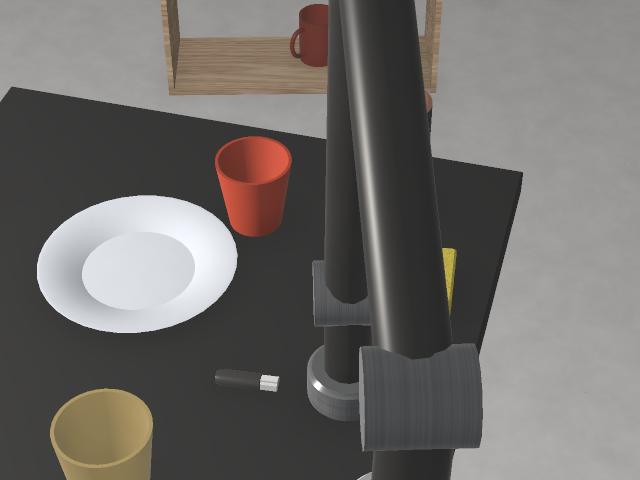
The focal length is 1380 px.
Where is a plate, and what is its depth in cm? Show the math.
Position in the image: (136, 264)
Endpoints: (37, 264), (236, 264)
Span in pixels = 236 - 37 = 199 px
Real span ≈ 18.7 cm
Distance = focal length * real span / span in pixels = 1380 * 18.7 / 199 = 129.7 cm
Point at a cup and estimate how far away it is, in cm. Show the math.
Position in the image: (254, 200)
Endpoints: (247, 137), (271, 232)
Span in pixels = sqrt((271 - 247)^2 + (232 - 137)^2) = 98 px
Real span ≈ 9.5 cm
Distance = focal length * real span / span in pixels = 1380 * 9.5 / 98 = 133.8 cm
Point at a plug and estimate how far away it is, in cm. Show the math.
Position in the image: (246, 380)
Endpoints: (215, 376), (278, 384)
Span in pixels = sqrt((278 - 215)^2 + (384 - 376)^2) = 64 px
Real span ≈ 5.6 cm
Distance = focal length * real span / span in pixels = 1380 * 5.6 / 64 = 120.7 cm
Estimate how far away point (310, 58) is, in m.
2.943
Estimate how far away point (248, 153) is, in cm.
135.0
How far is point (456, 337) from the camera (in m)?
1.248
